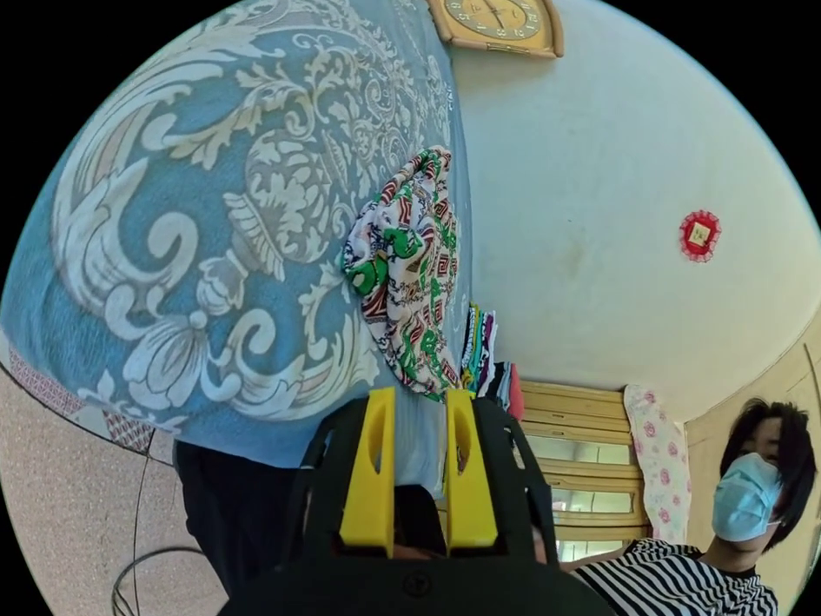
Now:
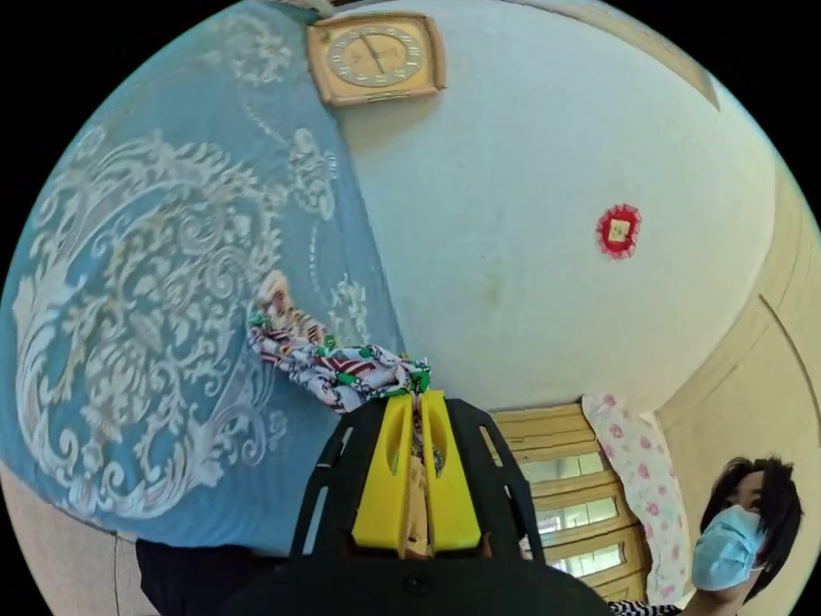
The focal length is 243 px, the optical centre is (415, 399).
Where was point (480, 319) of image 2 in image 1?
[554, 284]
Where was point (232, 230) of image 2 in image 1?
[398, 115]
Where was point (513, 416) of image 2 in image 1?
[559, 390]
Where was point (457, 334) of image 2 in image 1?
[527, 295]
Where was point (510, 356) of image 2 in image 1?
[571, 328]
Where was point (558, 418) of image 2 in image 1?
[599, 402]
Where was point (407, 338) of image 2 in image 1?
[476, 289]
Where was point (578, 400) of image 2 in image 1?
[621, 390]
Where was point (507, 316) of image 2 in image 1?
[580, 288]
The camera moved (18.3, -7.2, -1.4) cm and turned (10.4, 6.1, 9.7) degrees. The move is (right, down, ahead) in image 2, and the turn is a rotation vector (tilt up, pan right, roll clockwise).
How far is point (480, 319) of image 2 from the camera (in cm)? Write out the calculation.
Match in image 1: (554, 284)
Lens distortion: too large to triangulate
Estimated depth ~ 145.9 cm
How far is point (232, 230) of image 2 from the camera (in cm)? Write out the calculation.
Match in image 1: (398, 115)
Lens distortion: too large to triangulate
Estimated depth ~ 26.5 cm
